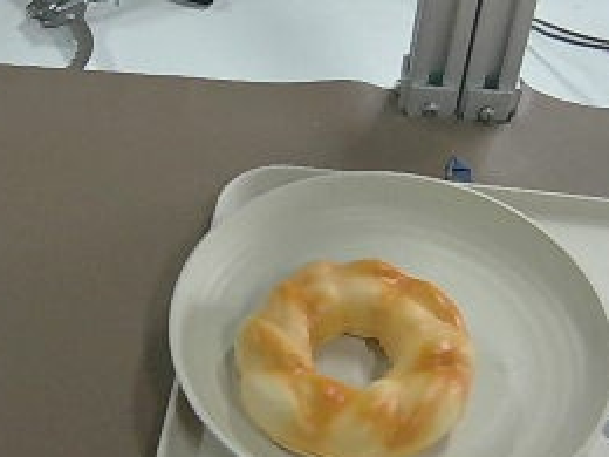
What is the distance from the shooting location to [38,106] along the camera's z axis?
24.71 inches

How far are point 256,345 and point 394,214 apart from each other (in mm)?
124

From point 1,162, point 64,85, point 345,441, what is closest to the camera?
point 345,441

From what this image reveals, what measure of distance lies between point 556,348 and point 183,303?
0.172 meters

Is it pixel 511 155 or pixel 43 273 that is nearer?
pixel 43 273

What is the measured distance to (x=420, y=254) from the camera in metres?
0.548

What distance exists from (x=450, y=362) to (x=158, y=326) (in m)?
0.139

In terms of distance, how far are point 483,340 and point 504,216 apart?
0.069 metres

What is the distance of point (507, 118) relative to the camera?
0.637 metres

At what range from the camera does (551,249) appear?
529 mm

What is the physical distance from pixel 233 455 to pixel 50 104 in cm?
26.6

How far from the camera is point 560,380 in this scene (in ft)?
1.617

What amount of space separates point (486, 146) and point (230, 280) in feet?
0.631

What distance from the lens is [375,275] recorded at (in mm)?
499

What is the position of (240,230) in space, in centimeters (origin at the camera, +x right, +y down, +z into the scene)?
(-3.1, 0.1, 52.6)

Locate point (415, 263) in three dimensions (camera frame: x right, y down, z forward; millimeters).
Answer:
(56, 17, 545)

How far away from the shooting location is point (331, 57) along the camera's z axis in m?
0.857

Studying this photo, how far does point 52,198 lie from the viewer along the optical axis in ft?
1.881

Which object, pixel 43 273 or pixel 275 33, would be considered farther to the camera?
pixel 275 33

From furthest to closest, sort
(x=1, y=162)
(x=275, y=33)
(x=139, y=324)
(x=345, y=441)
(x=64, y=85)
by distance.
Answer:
(x=275, y=33), (x=64, y=85), (x=1, y=162), (x=139, y=324), (x=345, y=441)

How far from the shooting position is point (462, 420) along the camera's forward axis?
0.478 meters

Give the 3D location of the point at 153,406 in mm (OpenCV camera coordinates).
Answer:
(-66, 78, 481)
